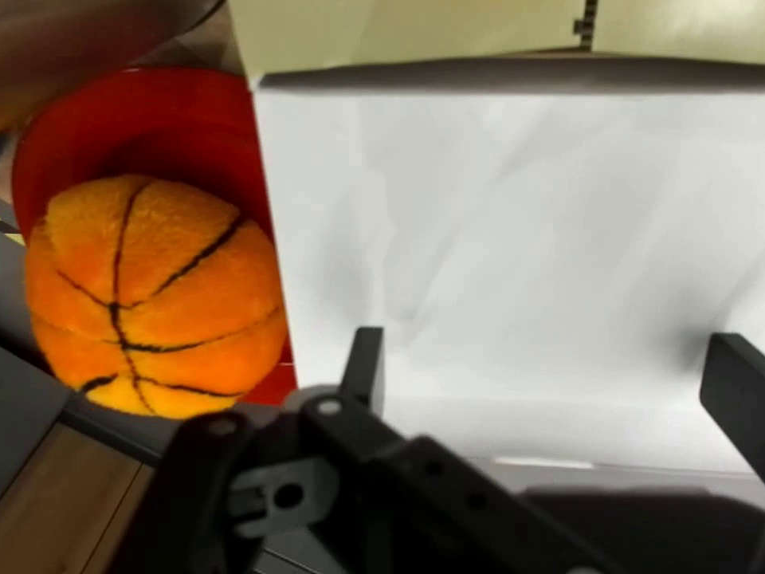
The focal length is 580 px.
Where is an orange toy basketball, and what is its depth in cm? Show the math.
Position in the image: (153, 272)
Edge pixels: (136, 175), (171, 417)
Apparent size = √((171 − 136)² + (417 − 175)²) = 245 px
True size ≈ 12.9 cm
Depth = focal length × true size ÷ apparent size = 580 × 12.9 ÷ 245 = 30.5 cm
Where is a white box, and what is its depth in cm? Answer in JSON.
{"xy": [560, 214], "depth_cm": 14.6}
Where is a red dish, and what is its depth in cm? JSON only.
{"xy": [156, 122], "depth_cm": 31.0}
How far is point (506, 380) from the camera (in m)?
0.17
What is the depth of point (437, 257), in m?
0.15
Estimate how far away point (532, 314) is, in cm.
16.0
